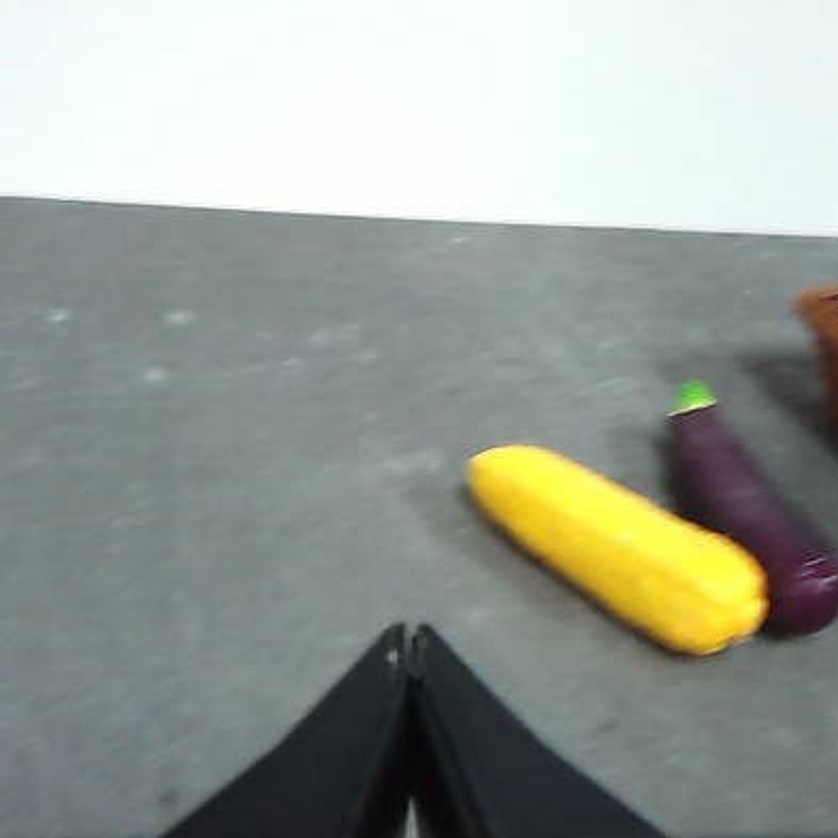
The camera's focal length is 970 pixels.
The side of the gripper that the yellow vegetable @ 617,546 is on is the right.
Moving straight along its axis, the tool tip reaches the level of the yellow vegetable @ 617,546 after 8.5 inches.
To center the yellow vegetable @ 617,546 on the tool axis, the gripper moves 3.1 inches right and 3.4 inches down.
